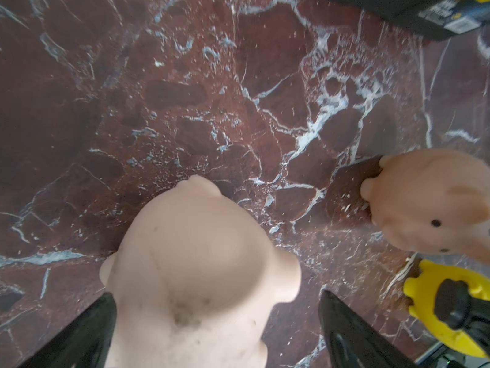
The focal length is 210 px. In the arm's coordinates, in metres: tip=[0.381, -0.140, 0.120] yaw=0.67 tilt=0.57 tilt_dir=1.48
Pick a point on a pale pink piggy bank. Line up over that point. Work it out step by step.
Pale pink piggy bank: pixel (432, 196)
Where the gripper would land: (171, 235)
Gap right in the image ≈ 0.243 m
Gap up in the image ≈ 0.030 m
Image right, in the arm's axes = (cos(yaw), sin(yaw)) = (cos(0.67), sin(0.67)) = (0.784, 0.621)
Image up, in the arm's axes = (-sin(yaw), cos(yaw)) = (-0.621, 0.784)
Move = gap right * image right + gap up * image up = 0.243 * (0.784, 0.621) + 0.030 * (-0.621, 0.784) = (0.172, 0.174) m
Target = tip + move = (0.381, -0.140) + (0.172, 0.174) = (0.553, 0.034) m
Distance to move = sqrt(0.172^2 + 0.174^2) = 0.245 m
Lined up to begin with (within 0.02 m)? 0.245 >= 0.02, so no
